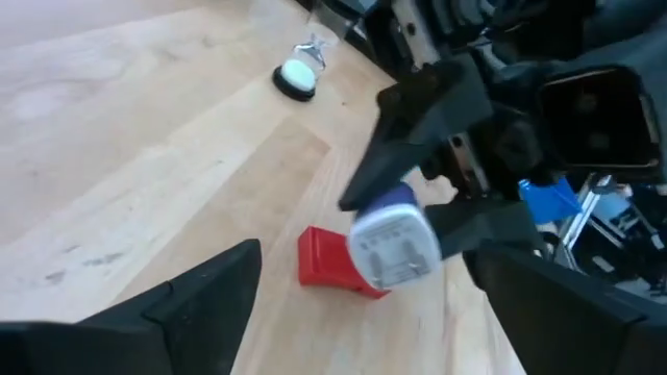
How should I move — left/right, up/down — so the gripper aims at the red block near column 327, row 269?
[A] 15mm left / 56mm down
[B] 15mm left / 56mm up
[A] 15mm left / 56mm down

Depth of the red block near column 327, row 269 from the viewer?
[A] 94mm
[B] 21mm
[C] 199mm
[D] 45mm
[C] 199mm

